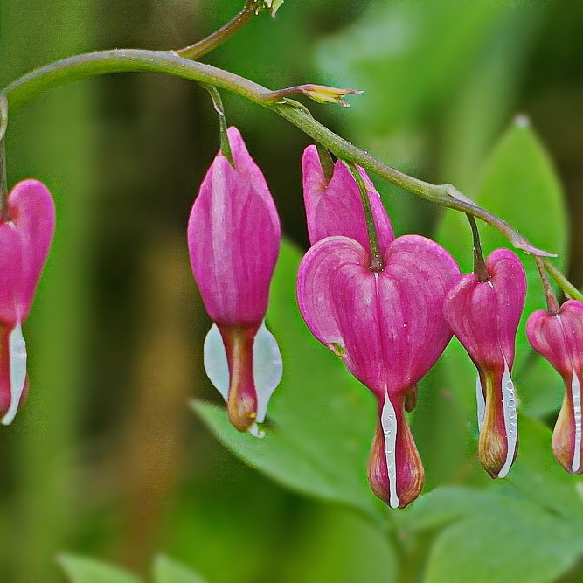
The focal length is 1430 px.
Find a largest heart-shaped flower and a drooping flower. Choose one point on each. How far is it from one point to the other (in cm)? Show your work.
Largest heart-shaped flower: at (381, 335), depth ≈ 12.3 cm
Drooping flower: at (237, 282), depth ≈ 12.5 cm
Gap in the image plane ≈ 1.3 cm
Depth gap = 12.5 − 12.3 = 0.2 cm
Total distance = √(gap in the image plane² + depth gap²) = √(1.3² + 0.2²) = 1.3 cm
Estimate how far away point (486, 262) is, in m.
0.121
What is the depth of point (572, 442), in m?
0.116
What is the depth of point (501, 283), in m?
0.119
